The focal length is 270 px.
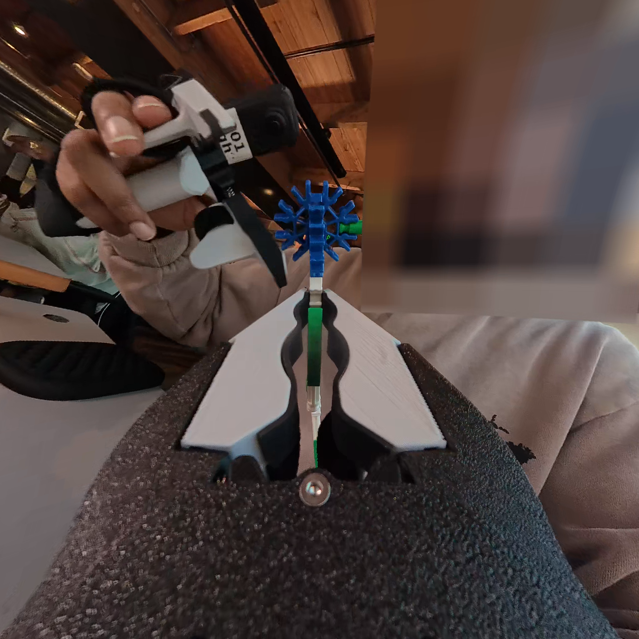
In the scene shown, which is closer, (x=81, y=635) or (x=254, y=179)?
(x=81, y=635)

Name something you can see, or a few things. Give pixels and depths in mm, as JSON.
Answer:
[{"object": "toy rod build", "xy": [314, 345], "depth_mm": 124}]

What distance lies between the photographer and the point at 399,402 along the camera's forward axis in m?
0.075

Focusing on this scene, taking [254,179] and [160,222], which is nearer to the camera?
[160,222]

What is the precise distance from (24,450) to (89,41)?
4.396 m

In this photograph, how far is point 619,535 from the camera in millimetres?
189

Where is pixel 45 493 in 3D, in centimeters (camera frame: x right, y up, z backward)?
(-19.4, -12.3, -18.9)

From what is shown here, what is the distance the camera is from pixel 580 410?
0.784 feet

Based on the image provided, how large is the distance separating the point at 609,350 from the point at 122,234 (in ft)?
1.439

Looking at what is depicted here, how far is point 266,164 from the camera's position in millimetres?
4436

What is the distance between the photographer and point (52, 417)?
0.259m

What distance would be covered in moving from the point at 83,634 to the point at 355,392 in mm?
63

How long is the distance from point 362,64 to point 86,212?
365.5 cm

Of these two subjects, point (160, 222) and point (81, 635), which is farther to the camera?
point (160, 222)

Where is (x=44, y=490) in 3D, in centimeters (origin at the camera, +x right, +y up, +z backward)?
(-19.6, -12.2, -19.1)

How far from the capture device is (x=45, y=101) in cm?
464.8

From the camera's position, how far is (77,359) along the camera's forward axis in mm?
347

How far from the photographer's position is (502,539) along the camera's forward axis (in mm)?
46
